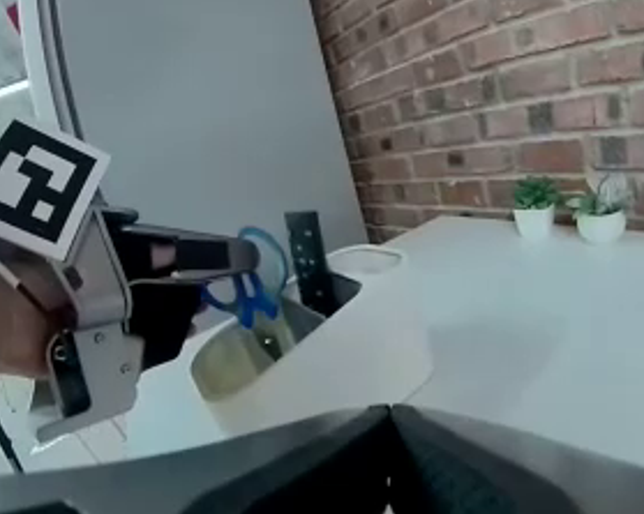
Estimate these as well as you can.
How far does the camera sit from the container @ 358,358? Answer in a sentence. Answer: It's 23.2 cm away.
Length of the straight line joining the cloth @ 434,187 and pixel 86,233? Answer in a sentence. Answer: I can't find the cloth in this picture.
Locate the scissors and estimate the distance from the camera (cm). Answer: 255,284, 27.0 cm
